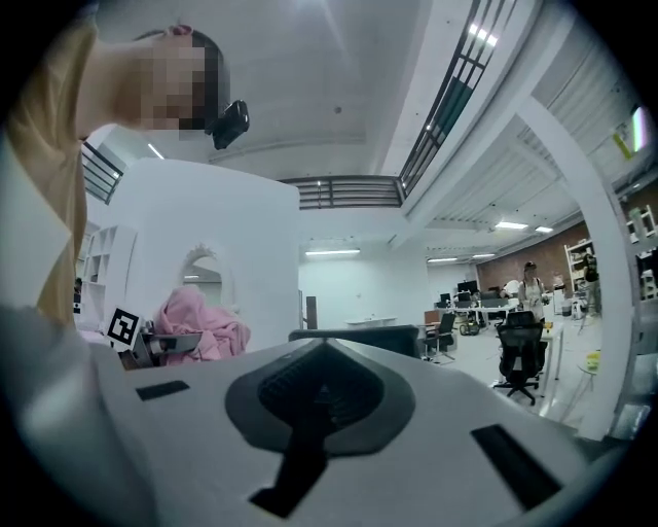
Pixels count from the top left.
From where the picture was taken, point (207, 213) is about one hundred six centimetres away.
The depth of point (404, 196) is three hundred seven centimetres.
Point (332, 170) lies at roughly five hundred sixty-four centimetres from the camera.
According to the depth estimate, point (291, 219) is one hundred seven centimetres from the camera.
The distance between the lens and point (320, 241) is three hundred seventy-four centimetres.
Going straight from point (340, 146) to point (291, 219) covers five hundred thirty centimetres.
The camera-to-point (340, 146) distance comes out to four hundred seventy-four centimetres.
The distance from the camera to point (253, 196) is one hundred eleven centimetres.
